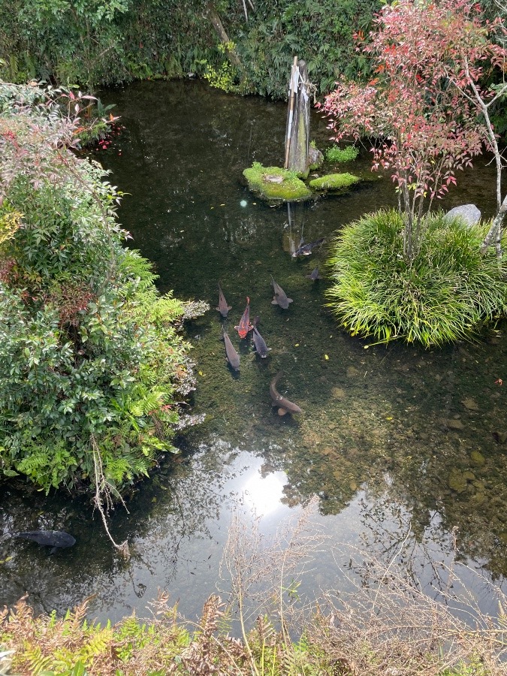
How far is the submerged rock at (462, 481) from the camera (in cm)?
491.4
